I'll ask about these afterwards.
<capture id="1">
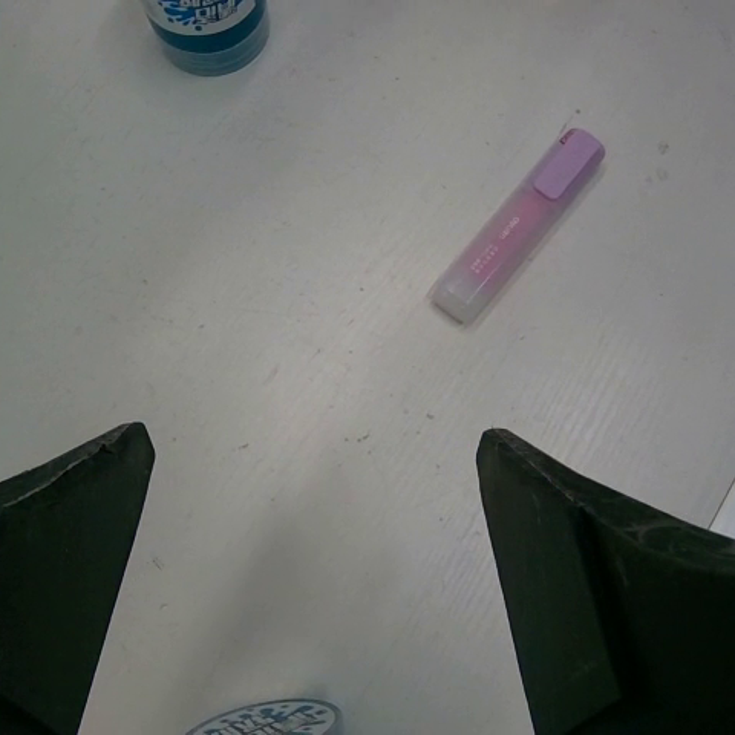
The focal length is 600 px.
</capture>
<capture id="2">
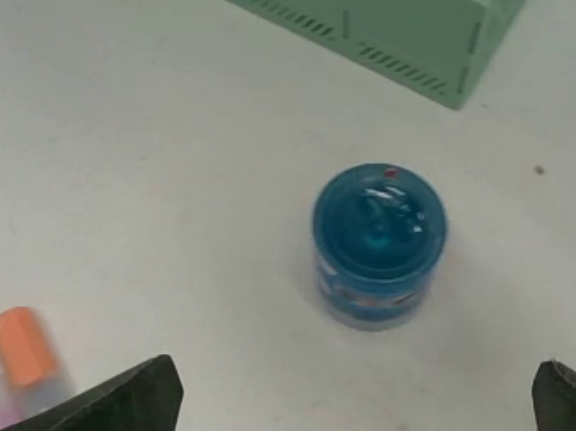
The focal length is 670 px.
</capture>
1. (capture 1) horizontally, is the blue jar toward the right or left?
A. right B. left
B
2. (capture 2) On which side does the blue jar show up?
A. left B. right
B
